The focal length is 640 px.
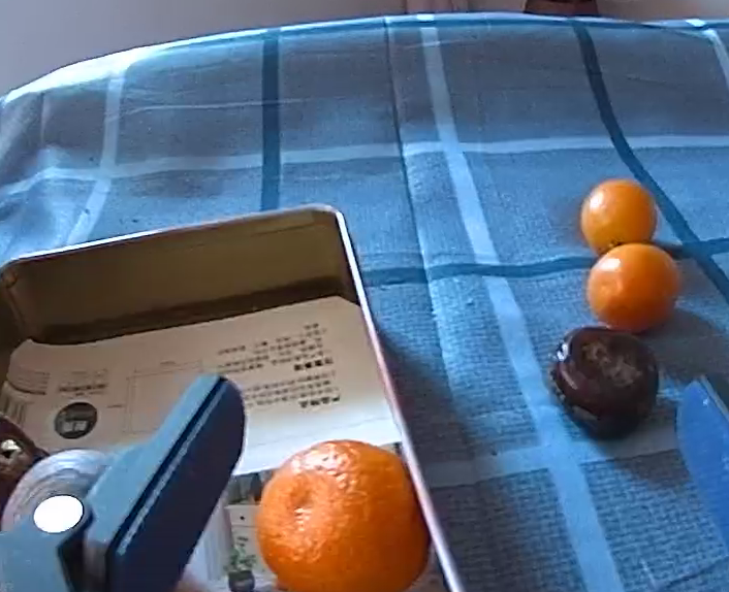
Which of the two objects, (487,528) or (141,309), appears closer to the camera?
(487,528)

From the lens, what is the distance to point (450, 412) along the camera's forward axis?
0.724ft

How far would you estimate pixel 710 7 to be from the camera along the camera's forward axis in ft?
6.501

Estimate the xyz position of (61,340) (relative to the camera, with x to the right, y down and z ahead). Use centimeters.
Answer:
(-13.6, 2.3, 25.9)

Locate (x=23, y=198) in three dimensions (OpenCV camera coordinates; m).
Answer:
(-0.216, -0.053, 0.352)

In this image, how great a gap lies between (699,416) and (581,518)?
0.285ft

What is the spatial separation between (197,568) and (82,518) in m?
0.114

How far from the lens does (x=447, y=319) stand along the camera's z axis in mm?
256

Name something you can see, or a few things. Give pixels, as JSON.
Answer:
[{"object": "pink tin box", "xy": [434, 551]}]

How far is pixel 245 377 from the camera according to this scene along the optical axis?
240 mm

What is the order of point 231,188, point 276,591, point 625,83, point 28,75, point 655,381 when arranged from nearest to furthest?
point 276,591
point 655,381
point 231,188
point 625,83
point 28,75

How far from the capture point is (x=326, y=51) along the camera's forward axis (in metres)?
0.383

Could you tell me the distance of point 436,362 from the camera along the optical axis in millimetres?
241

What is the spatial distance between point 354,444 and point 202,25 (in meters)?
1.510

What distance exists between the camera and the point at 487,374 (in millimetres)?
230

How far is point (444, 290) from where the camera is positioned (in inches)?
10.65

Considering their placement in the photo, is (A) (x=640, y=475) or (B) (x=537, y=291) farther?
(B) (x=537, y=291)

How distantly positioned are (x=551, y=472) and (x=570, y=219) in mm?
151
